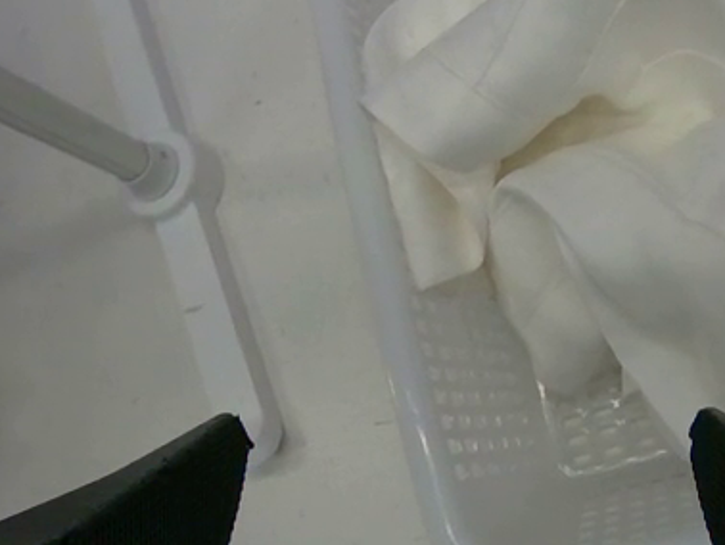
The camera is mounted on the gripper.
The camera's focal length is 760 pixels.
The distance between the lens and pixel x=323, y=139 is 46.4 centimeters.
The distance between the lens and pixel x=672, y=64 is 28.7 centimeters.
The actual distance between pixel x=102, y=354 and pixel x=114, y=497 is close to 40.5 centimeters.
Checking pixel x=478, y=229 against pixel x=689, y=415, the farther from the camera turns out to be pixel x=478, y=229.
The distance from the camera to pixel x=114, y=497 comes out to 10.3 centimeters.
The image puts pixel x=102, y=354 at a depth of 48.8 centimeters.
